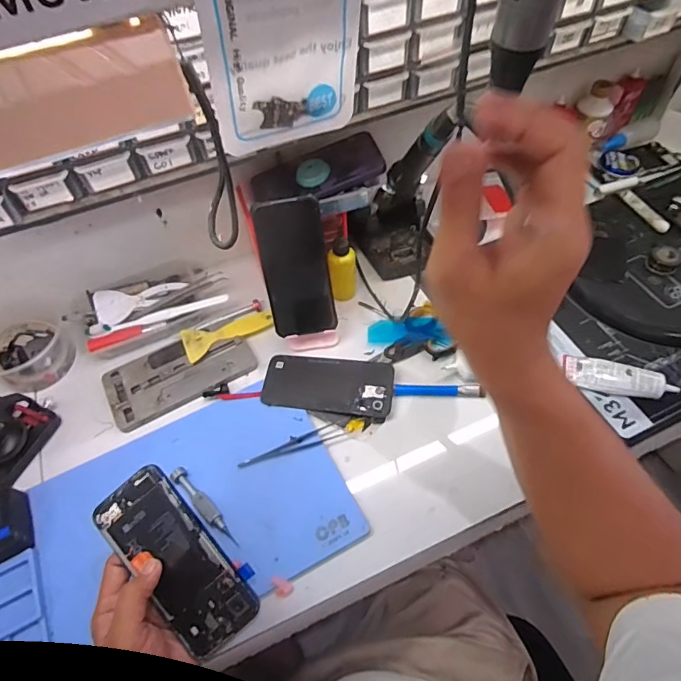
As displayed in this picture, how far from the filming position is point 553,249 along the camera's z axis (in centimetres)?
23.3

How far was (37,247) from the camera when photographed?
1.945 feet

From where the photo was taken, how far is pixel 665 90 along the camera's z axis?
0.828 meters

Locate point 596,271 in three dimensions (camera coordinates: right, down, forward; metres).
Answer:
(0.365, -0.098, 0.676)

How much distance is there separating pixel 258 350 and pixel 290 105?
1.303 feet

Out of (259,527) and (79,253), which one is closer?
(259,527)

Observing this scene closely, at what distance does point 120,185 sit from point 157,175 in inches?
1.40

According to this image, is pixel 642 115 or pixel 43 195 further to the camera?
pixel 642 115

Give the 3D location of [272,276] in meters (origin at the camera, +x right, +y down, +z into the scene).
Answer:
(-0.081, -0.077, 0.567)

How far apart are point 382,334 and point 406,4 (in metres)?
0.355

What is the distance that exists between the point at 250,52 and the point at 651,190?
783 millimetres

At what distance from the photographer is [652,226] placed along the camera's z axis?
0.718 metres

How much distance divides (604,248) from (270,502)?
0.591 meters

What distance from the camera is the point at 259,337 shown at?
63.0 cm

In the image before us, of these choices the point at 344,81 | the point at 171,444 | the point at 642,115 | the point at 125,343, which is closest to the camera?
the point at 344,81

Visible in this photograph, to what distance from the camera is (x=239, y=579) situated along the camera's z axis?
411 mm

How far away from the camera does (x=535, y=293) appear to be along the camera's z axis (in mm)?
242

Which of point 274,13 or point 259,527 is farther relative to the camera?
point 259,527

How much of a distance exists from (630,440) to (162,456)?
53.3 cm

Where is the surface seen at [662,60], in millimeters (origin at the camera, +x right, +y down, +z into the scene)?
(539, -469, 796)

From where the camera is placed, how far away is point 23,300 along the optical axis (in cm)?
62.7

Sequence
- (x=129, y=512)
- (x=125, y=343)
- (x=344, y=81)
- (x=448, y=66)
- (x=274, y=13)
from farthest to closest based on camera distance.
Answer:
1. (x=125, y=343)
2. (x=448, y=66)
3. (x=129, y=512)
4. (x=344, y=81)
5. (x=274, y=13)

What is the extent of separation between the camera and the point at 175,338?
0.628m
